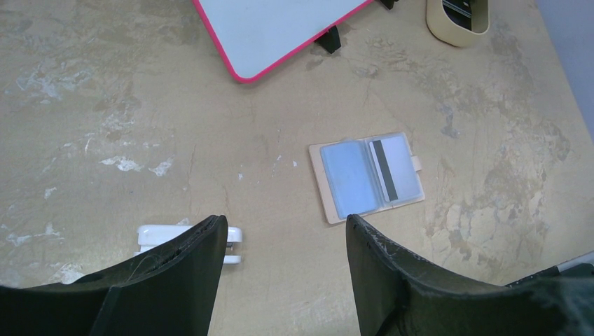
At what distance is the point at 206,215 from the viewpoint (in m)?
0.339

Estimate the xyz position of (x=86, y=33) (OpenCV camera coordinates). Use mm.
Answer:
(-250, -159, 345)

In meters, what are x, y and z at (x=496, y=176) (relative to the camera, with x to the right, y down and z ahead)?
(0.318, 0.009, 0.487)

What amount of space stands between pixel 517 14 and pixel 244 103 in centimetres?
61.3

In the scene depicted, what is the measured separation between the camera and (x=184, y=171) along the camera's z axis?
34.3 cm

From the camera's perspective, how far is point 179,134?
35.1 cm

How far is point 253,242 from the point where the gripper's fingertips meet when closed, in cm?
21.4

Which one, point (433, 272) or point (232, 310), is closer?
point (433, 272)

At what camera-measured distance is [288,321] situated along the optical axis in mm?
339

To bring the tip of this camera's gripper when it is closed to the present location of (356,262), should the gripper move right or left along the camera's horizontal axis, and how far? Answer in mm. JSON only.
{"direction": "right", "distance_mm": 30}

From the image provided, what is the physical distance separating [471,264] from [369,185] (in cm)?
19.8

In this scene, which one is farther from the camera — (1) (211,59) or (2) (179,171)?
(1) (211,59)

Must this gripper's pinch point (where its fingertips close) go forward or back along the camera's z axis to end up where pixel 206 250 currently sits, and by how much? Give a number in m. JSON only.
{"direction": "back", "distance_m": 0.034}

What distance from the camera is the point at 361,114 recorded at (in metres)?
0.436

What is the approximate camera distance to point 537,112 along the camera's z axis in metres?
0.557

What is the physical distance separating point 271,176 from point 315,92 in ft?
0.455

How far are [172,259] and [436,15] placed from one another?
0.567 metres

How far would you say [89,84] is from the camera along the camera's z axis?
0.334 metres

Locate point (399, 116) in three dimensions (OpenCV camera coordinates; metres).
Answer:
(0.149, -0.083, 0.456)

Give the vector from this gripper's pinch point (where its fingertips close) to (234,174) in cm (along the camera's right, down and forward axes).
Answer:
(-7.3, -2.1, 21.2)

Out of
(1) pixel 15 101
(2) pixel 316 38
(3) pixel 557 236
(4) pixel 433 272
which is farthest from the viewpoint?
(3) pixel 557 236

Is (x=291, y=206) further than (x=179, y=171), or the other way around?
(x=291, y=206)

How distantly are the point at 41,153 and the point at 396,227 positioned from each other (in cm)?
42.0

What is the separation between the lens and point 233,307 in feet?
1.069

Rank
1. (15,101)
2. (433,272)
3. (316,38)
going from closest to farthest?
(433,272) < (15,101) < (316,38)

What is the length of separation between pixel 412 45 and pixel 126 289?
54.4 centimetres

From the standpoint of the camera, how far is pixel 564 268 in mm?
483
